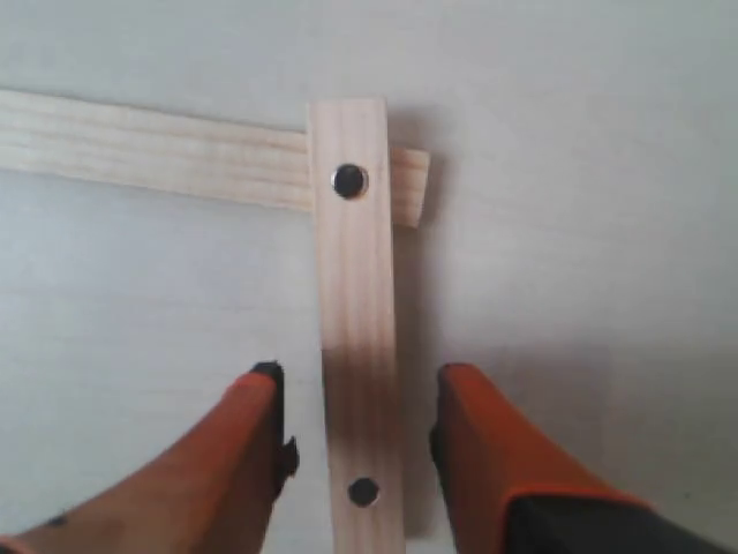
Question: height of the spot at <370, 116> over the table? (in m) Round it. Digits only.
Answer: 0.02

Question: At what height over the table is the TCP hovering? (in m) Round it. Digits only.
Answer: 0.02

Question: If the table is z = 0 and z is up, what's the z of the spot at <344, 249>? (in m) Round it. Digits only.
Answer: 0.02

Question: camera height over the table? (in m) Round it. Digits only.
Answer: 0.14

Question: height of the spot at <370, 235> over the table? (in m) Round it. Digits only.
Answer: 0.02

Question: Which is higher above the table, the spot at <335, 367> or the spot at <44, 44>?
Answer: spot at <335, 367>

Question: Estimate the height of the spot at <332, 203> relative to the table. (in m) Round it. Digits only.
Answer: 0.02

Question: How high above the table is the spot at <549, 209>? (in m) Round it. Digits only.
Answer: 0.00

